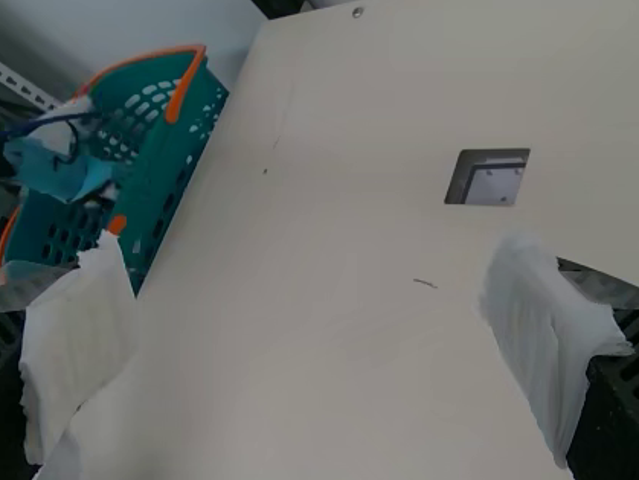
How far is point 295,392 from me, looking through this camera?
It's 494 mm away.
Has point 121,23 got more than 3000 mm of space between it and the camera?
no
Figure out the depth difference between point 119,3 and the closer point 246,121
Approximately 272 mm.
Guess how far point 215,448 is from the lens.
520 mm, roughly.
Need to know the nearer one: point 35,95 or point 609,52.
Going with point 609,52.
